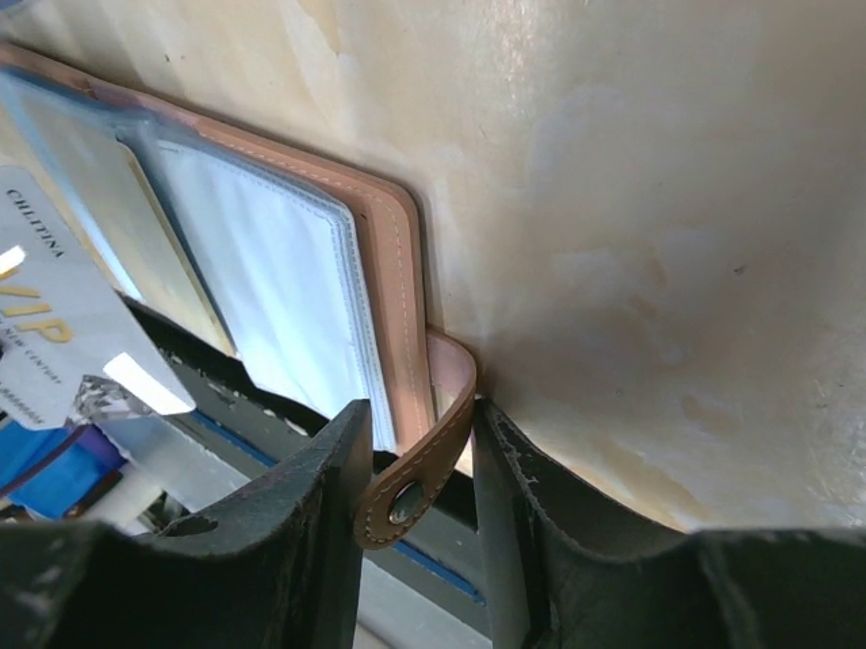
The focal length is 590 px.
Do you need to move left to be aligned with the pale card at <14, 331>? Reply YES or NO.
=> YES
